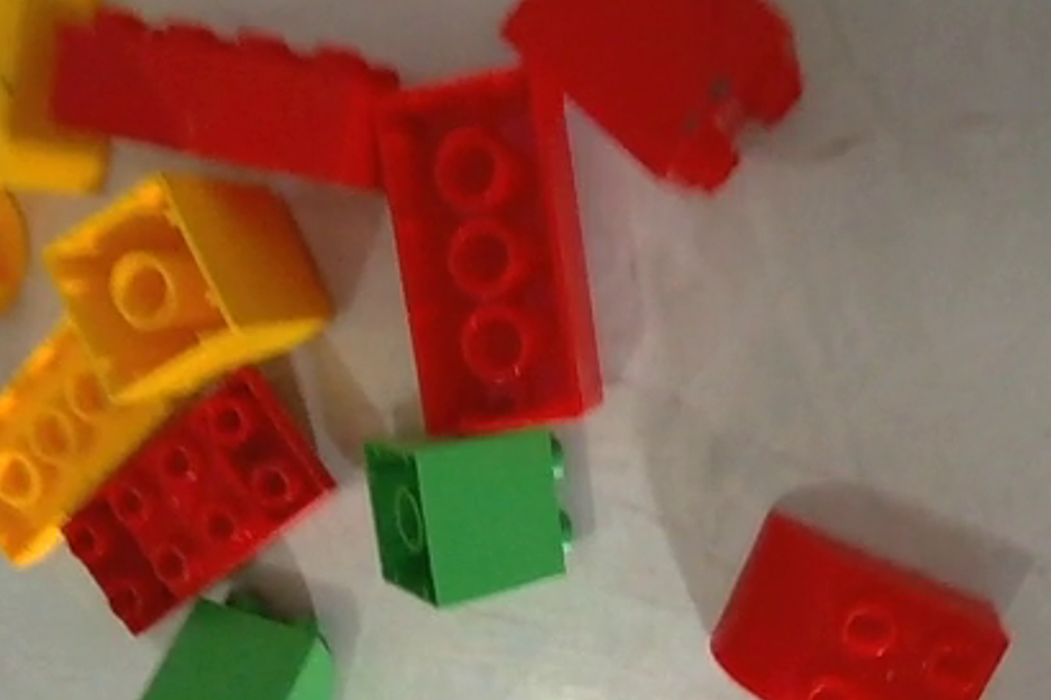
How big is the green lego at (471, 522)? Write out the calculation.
Physical size ≈ 3.2 cm
Edges: (461, 439), (481, 597)
Size in pixels = √((481 - 461)² + (597 - 439)²) = 159 px
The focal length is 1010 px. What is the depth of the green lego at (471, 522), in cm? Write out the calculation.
Depth = focal length × physical size / size in pixels = 1010 × 3.2 / 159 = 20.3 cm
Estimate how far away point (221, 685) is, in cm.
21.9
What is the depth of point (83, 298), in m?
0.19
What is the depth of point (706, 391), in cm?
20.3
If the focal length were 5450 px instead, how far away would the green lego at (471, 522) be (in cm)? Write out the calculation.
Depth = focal length × physical size / size in pixels = 5450 × 3.2 / 159 = 109.7 cm
